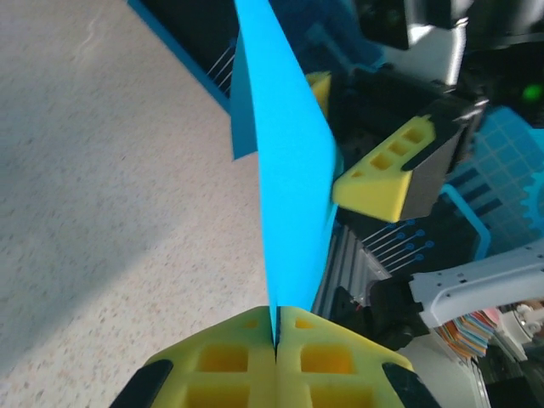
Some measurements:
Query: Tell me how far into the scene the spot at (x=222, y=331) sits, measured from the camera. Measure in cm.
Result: approx. 7.4 cm
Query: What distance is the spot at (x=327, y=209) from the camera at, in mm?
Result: approx. 175 mm
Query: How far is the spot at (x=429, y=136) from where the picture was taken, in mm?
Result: approx. 172 mm
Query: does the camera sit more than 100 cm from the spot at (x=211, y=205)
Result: no
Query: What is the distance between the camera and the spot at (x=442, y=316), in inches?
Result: approx. 17.2 in
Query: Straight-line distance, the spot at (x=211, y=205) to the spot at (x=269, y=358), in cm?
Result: approx. 45.0 cm
